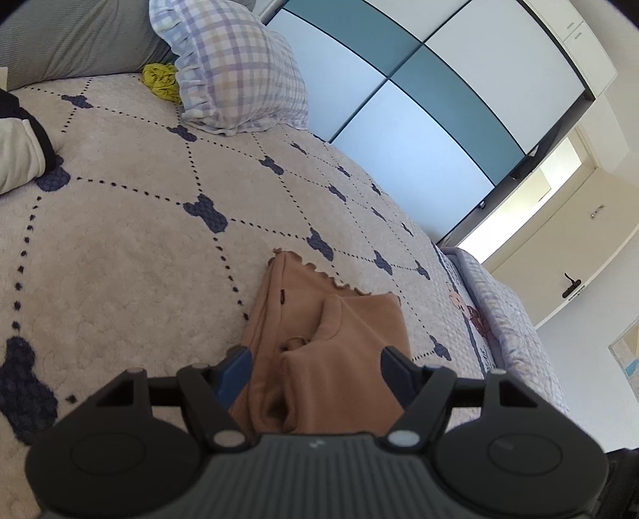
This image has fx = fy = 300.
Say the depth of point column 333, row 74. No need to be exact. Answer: About 1.27 metres.
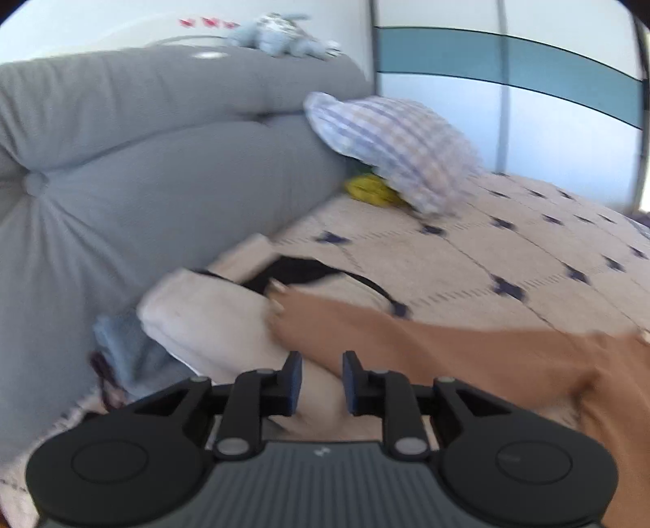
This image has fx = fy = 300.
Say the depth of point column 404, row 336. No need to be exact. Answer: About 0.26 metres.
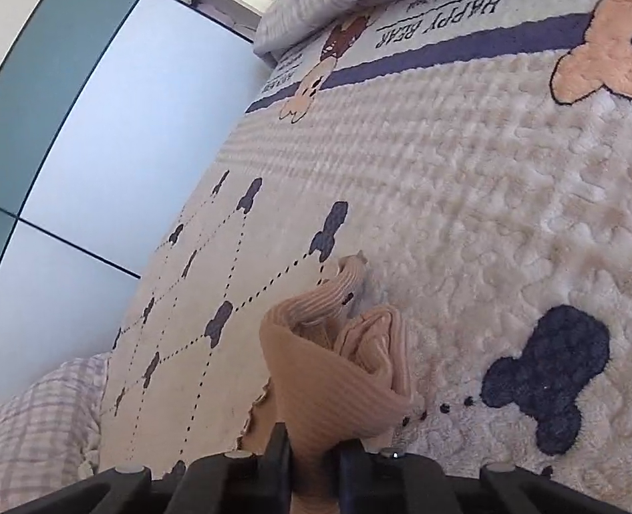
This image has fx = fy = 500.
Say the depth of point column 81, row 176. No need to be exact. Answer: About 1.44 metres.
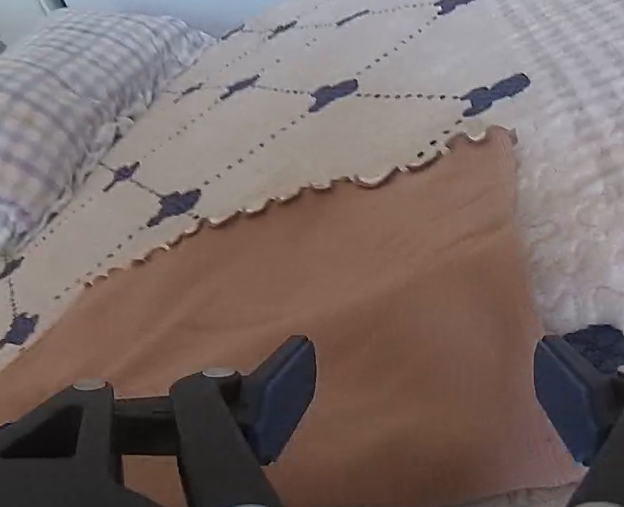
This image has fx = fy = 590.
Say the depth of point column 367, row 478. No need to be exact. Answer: About 0.20 metres.
